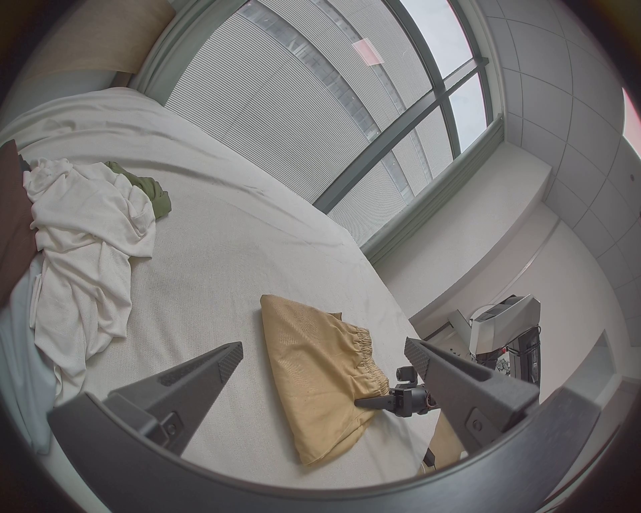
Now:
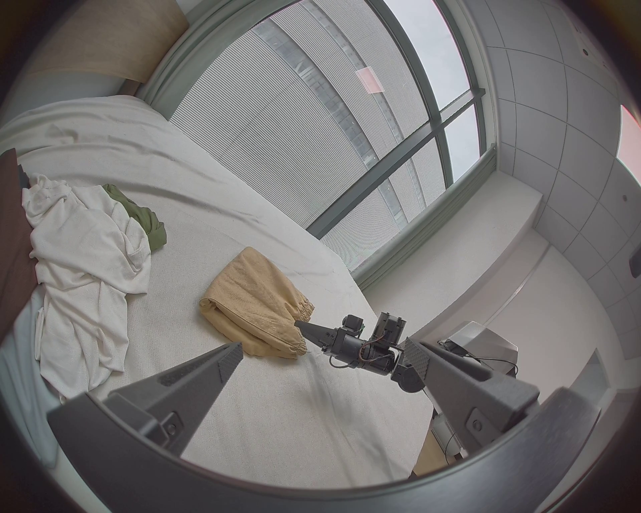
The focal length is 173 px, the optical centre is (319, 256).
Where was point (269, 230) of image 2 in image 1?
[275, 202]
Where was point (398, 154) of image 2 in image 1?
[401, 125]
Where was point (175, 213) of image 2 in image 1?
[179, 185]
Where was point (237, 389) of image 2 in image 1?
[250, 354]
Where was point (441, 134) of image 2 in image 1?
[446, 102]
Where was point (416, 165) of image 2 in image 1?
[420, 136]
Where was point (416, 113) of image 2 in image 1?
[418, 82]
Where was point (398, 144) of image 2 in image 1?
[401, 114]
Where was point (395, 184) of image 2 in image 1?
[400, 156]
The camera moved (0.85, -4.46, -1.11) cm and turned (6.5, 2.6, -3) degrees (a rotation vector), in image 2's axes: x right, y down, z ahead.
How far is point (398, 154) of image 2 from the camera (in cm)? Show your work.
Match in image 1: (401, 125)
Lens distortion: too large to triangulate
Estimated depth ≈ 126.5 cm
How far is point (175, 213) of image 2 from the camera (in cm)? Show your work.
Match in image 1: (179, 185)
Lens distortion: too large to triangulate
Estimated depth ≈ 32.7 cm
